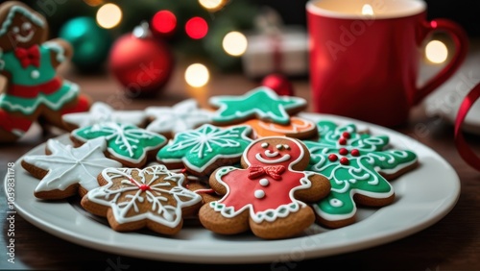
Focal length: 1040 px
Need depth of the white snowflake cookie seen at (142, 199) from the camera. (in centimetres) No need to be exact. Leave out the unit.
64
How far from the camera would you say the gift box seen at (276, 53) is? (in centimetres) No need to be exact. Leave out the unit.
99
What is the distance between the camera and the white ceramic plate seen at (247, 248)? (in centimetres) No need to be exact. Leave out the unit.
60
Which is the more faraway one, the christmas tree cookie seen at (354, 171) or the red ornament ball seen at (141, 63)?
red ornament ball
